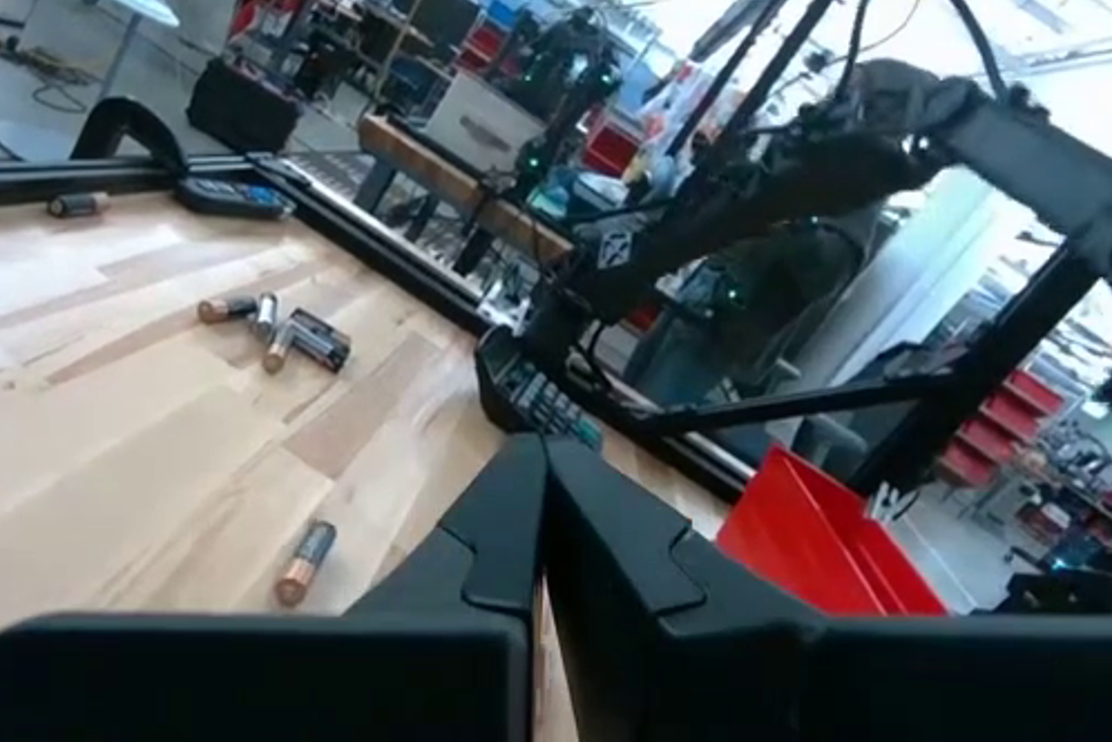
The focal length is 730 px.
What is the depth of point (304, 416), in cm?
45.4
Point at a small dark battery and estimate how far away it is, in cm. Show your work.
Location: (322, 340)
Endpoints: (288, 322), (348, 358)
Apparent size = √((348 − 288)² + (358 − 322)²) = 70 px
Real size ≈ 5.2 cm
Distance from the camera = focal length × real size ÷ apparent size = 730 × 5.2 ÷ 70 = 54.2 cm
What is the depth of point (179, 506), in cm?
33.3
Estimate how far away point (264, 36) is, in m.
4.281
